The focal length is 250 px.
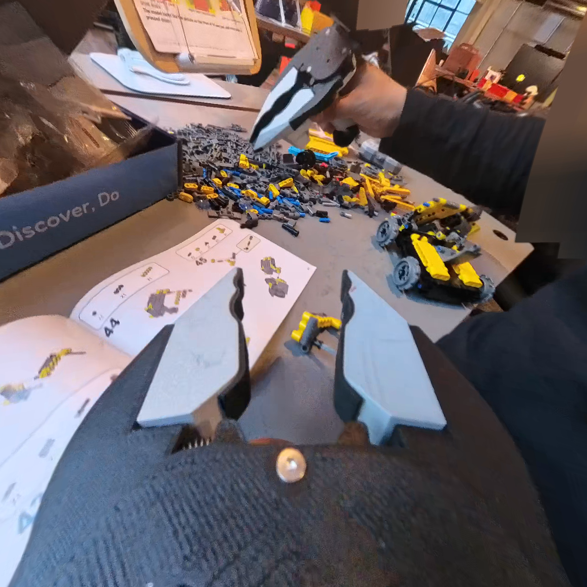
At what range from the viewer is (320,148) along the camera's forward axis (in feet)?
1.591

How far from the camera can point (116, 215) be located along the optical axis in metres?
0.232

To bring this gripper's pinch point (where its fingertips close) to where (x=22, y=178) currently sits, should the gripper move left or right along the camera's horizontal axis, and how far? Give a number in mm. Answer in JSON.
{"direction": "left", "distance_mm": 199}

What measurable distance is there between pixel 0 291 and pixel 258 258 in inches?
7.60

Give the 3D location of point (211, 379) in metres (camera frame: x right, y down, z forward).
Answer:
(-0.024, 0.025, 0.071)

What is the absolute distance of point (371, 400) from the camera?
0.066 metres

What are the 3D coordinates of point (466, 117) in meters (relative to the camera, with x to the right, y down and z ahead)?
(0.223, -0.227, 0.317)

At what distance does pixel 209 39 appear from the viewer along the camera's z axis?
426 millimetres

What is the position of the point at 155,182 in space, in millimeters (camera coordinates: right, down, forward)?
(-143, -115, 255)

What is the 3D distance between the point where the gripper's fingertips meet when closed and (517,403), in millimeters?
189

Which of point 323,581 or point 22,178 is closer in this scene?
point 323,581

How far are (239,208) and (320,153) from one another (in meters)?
0.275

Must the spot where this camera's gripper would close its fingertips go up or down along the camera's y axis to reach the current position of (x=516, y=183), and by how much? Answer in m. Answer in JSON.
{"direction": "up", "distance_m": 0.133}

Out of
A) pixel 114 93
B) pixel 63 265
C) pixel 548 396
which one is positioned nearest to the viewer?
pixel 548 396

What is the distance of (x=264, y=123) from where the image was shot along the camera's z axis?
0.338 m

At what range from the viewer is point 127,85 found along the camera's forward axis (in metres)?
0.428

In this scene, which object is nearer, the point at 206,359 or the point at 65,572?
the point at 65,572

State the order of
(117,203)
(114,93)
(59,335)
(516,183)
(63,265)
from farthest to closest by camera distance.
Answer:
(114,93)
(516,183)
(117,203)
(63,265)
(59,335)

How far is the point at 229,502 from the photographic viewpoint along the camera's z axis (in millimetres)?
45

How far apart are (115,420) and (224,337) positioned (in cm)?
3.6

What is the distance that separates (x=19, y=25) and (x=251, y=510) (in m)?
0.389

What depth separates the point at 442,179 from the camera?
368 millimetres

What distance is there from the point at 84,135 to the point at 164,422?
0.301 m

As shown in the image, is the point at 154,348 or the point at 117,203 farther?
the point at 117,203

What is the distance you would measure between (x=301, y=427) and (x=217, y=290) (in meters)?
0.122

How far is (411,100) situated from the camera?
0.315 meters

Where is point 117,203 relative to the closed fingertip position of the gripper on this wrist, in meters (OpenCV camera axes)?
(-0.161, -0.068, 0.073)
